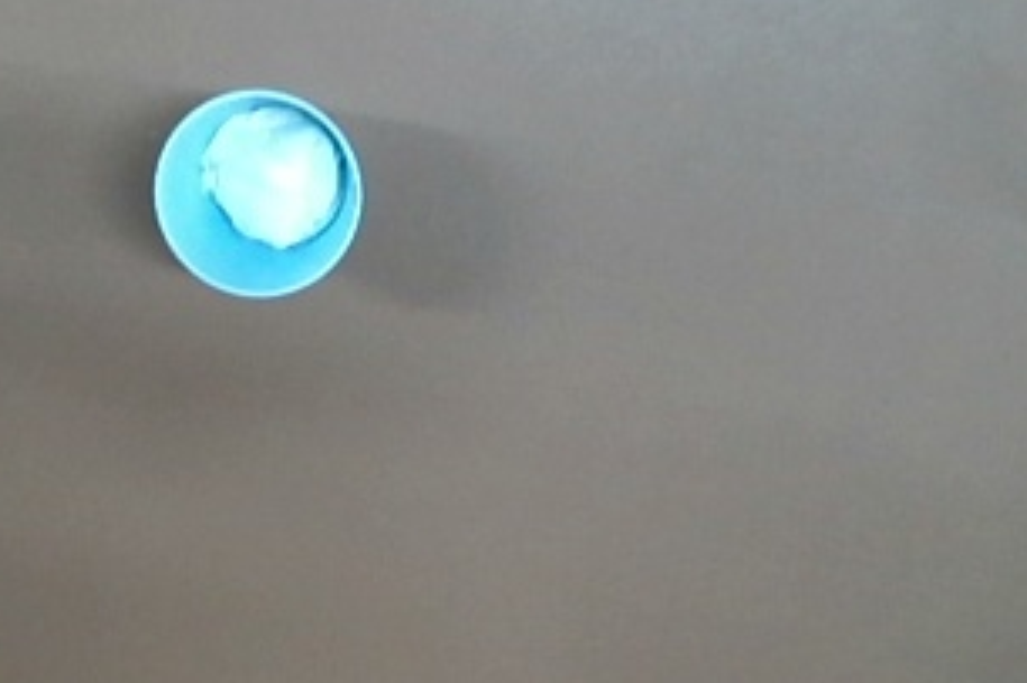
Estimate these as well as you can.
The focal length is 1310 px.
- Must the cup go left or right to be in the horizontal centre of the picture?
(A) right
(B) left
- A
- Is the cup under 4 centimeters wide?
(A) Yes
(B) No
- B
